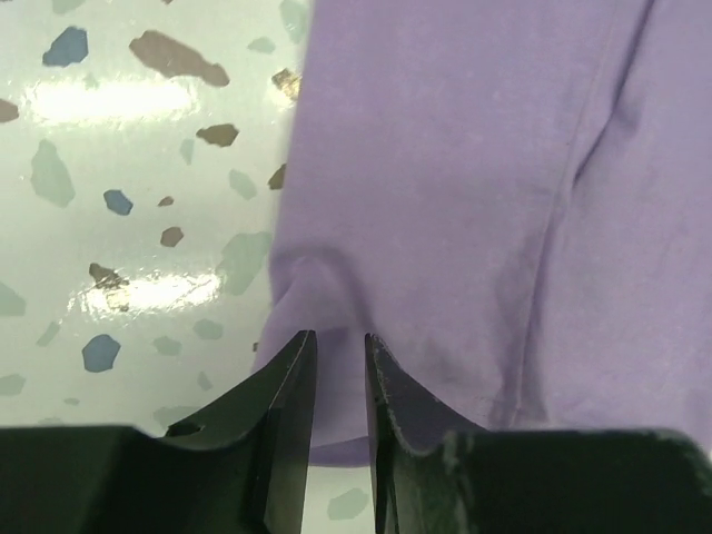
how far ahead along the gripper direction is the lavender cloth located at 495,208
5.3 centimetres

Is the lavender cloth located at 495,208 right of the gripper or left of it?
right

